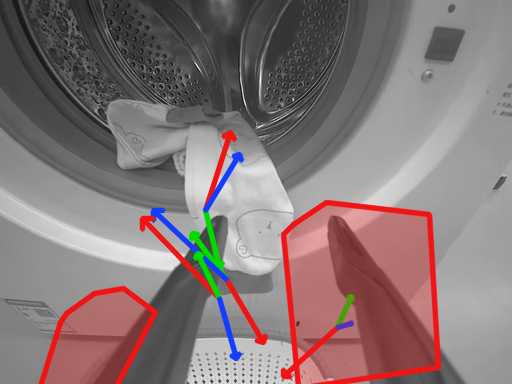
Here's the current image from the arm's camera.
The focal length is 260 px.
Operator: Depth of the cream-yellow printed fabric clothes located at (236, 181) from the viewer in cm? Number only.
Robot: 24.5
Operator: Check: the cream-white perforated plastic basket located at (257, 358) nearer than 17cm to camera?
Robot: no
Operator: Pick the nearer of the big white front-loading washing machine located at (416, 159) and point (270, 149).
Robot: big white front-loading washing machine located at (416, 159)
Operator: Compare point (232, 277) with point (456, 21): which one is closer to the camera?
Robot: point (456, 21)
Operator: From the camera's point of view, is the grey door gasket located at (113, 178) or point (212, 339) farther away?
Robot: point (212, 339)
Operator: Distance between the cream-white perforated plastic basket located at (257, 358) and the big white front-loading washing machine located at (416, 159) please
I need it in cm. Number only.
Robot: 31.5
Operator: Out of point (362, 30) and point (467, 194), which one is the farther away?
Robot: point (467, 194)
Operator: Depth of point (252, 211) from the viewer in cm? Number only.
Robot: 25.2
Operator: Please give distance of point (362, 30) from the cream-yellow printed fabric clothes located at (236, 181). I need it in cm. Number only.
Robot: 15.6
